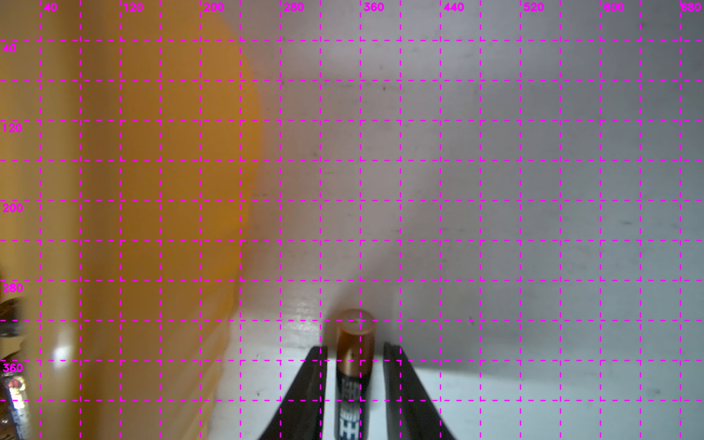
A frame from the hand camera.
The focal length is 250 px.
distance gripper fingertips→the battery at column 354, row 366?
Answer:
1cm
